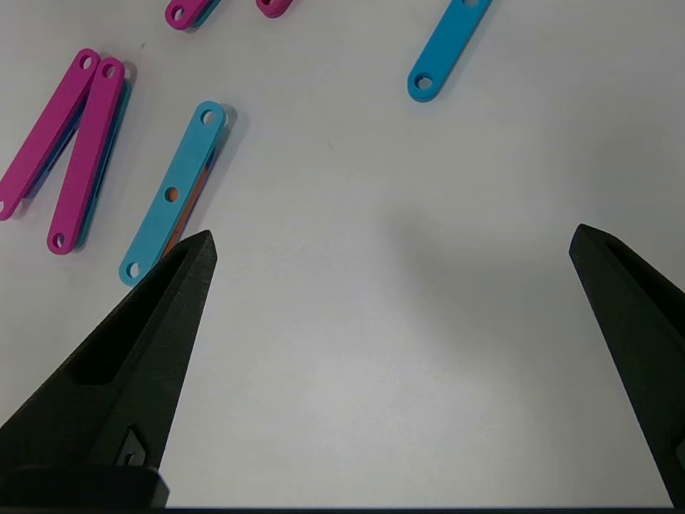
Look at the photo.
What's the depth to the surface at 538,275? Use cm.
About 22.6 cm.
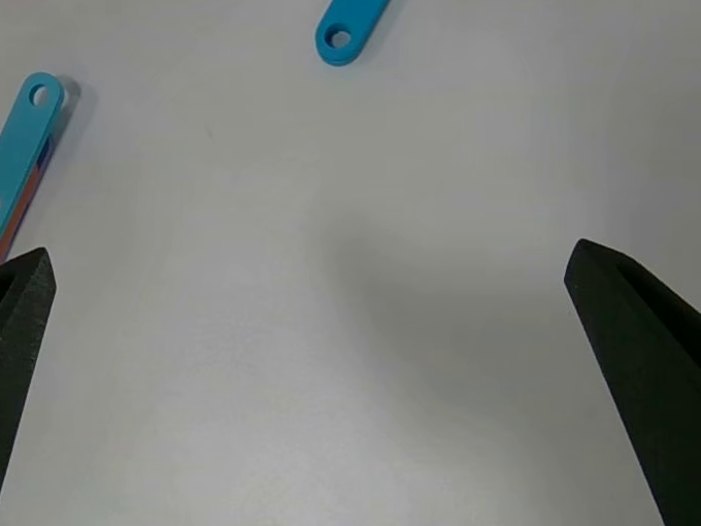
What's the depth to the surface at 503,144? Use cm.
About 24.8 cm.
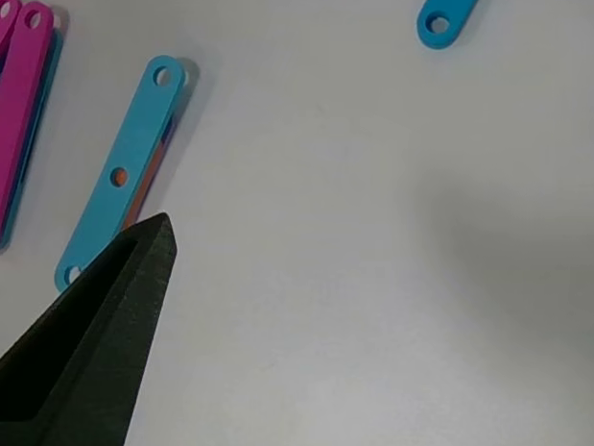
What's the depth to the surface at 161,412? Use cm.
About 28.6 cm.
